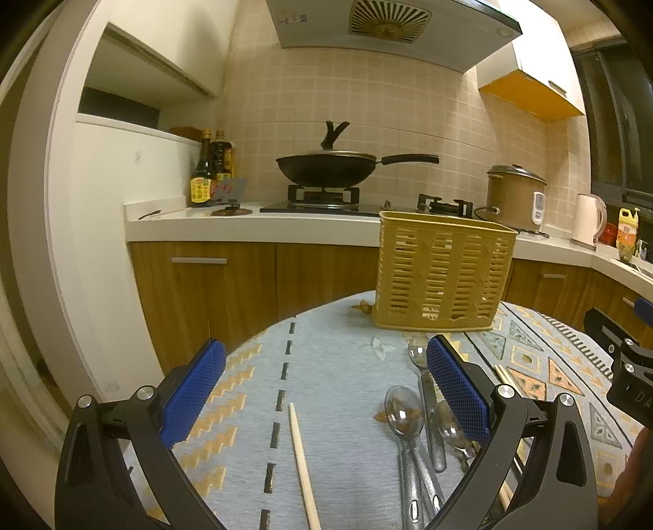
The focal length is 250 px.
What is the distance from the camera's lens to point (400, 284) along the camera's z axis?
0.297 meters

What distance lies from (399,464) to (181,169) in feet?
3.024

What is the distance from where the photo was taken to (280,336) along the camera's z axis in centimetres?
29.7

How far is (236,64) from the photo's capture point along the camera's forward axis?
807mm

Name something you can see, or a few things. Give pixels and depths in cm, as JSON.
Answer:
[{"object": "single wooden chopstick", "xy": [301, 453], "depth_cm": 15.0}, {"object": "yellow slatted utensil basket", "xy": [443, 277], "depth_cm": 28.2}]

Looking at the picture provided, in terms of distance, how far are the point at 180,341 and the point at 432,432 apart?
2.096 feet

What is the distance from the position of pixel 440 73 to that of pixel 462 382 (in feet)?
4.346

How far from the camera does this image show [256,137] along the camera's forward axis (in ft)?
3.067

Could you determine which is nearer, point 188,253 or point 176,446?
point 176,446

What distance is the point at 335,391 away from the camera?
0.214 meters

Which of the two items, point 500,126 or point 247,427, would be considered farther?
point 500,126

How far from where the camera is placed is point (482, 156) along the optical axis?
0.956 metres

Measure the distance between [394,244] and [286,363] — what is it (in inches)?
7.07

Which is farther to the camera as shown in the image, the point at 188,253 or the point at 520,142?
the point at 520,142

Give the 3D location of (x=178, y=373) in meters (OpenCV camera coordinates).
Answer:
(-0.055, 0.038, 0.075)

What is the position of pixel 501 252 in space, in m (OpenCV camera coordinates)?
(0.220, -0.022, 0.260)

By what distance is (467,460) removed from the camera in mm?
128

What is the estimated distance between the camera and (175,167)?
0.664 meters
